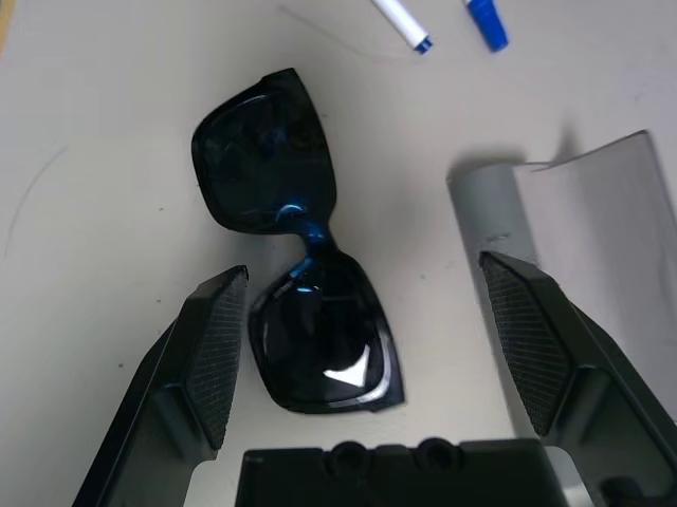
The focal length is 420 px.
Checking the point at (357, 275) against the point at (551, 87), the farther from the camera turns out to be the point at (551, 87).
Of the two, the point at (85, 334) and the point at (426, 189), the farther is the point at (426, 189).
The point at (369, 484) is at a depth of 6 cm.
Along the camera's viewing axis, the point at (33, 316) is 15 cm out.
The point at (243, 392) appears at a camera distance of 17 cm.
Measured point to point, the point at (33, 316) and the point at (551, 87) are 30 cm apart.
